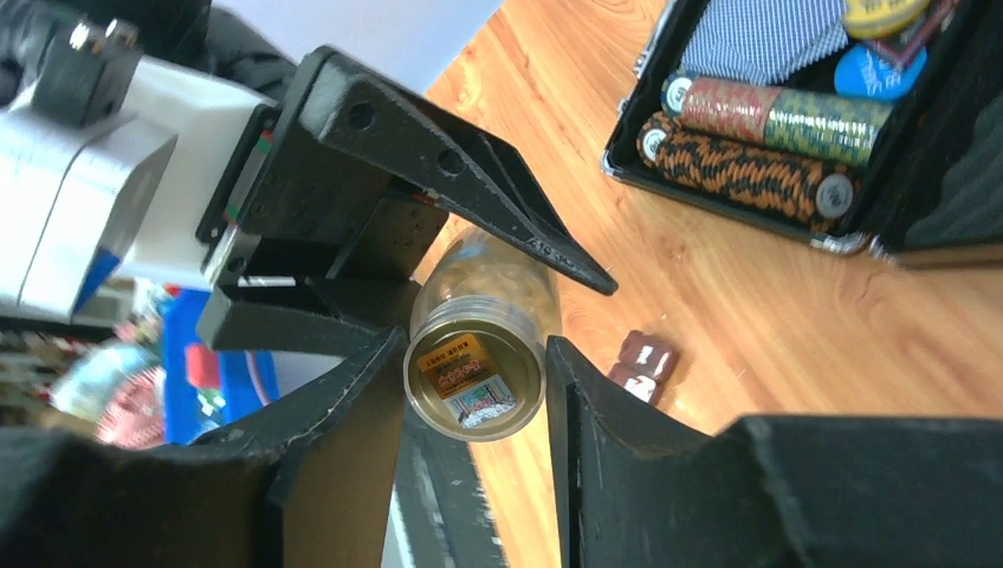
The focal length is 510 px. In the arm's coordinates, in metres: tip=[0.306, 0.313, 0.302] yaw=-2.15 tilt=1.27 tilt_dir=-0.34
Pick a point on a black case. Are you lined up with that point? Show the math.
Black case: at (924, 141)
Spot straight below the gripper: (476, 342)
Gap right in the picture ≈ 0.136 m
Gap up in the picture ≈ 0.138 m
Picture right, in the arm's axes = (cos(yaw), sin(yaw)) = (cos(-2.15), sin(-2.15)) = (-0.547, -0.837)
Picture up, in the arm's axes = (-sin(yaw), cos(yaw)) = (0.837, -0.547)
Move = gap right × picture right + gap up × picture up = 0.136 × (-0.547, -0.837) + 0.138 × (0.837, -0.547) = (0.041, -0.189) m
Target = tip + move = (0.306, 0.313) + (0.041, -0.189) = (0.347, 0.124) m
Distance to move = √(0.041² + (-0.189)²) = 0.193 m
Lined up (within 0.02 m)? 0.193 ≥ 0.02, so no
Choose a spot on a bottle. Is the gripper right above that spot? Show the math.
Bottle: at (485, 314)
Spot straight below the gripper: (476, 342)
Gap right in the picture ≈ 0.013 m
Gap up in the picture ≈ 0.005 m
Picture right, in the arm's axes = (cos(yaw), sin(yaw)) = (cos(-2.15), sin(-2.15)) = (-0.547, -0.837)
Picture up, in the arm's axes = (-sin(yaw), cos(yaw)) = (0.837, -0.547)
Move = gap right × picture right + gap up × picture up = 0.013 × (-0.547, -0.837) + 0.005 × (0.837, -0.547) = (-0.003, -0.014) m
Target = tip + move = (0.306, 0.313) + (-0.003, -0.014) = (0.303, 0.299) m
Distance to move = √((-0.003)² + (-0.014)²) = 0.014 m
Lined up (within 0.02 m)? 0.014 < 0.02, so yes
